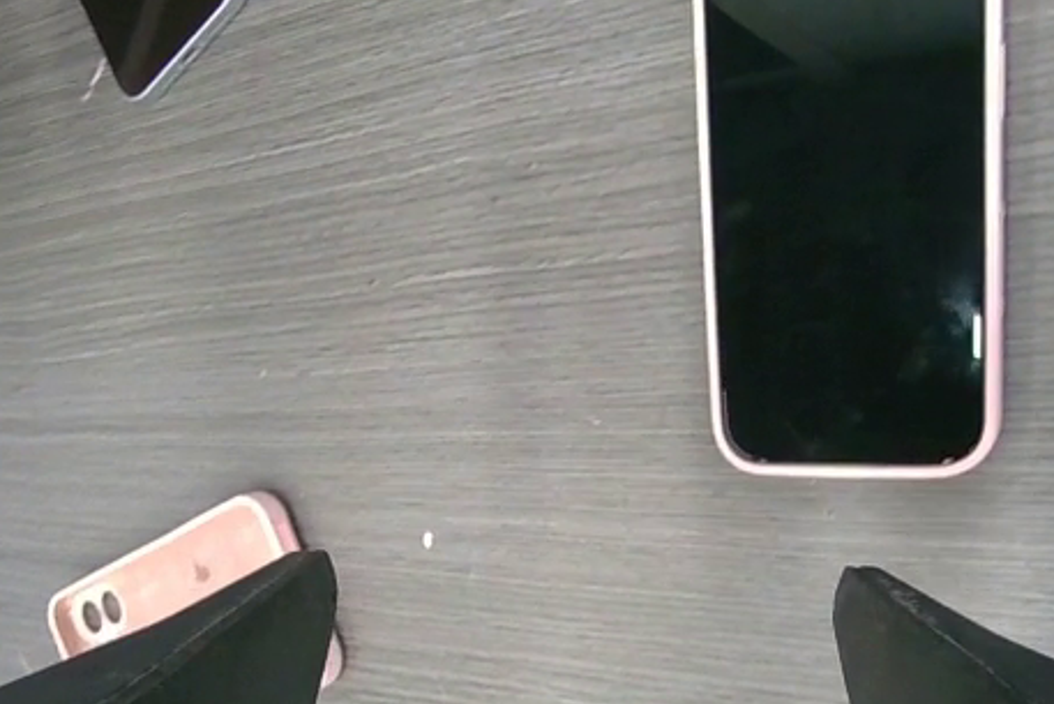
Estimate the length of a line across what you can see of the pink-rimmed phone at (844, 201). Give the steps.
True size ≈ 7.6 cm
Edge pixels: (702, 201), (1004, 201)
Apparent size = 1004 - 702 = 302 px
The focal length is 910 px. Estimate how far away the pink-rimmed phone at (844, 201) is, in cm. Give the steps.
Depth = focal length * true size / apparent size = 910 * 7.6 / 302 = 22.9 cm
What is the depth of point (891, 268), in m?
0.227
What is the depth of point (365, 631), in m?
0.346
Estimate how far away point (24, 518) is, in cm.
44.0
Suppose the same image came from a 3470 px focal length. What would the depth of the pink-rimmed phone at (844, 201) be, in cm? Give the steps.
Depth = focal length * true size / apparent size = 3470 * 7.6 / 302 = 87.3 cm
